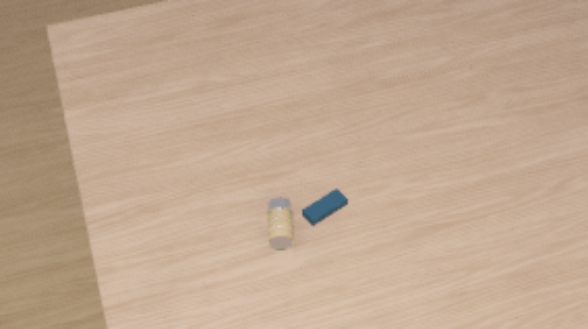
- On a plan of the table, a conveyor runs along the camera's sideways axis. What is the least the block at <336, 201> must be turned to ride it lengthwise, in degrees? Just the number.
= 37
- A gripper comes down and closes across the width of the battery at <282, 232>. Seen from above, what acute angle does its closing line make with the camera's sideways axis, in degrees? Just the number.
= 2
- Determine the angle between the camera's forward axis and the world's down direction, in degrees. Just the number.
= 40
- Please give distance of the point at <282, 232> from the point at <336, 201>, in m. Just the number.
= 0.096
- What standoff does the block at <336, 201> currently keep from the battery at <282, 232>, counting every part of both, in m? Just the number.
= 0.013
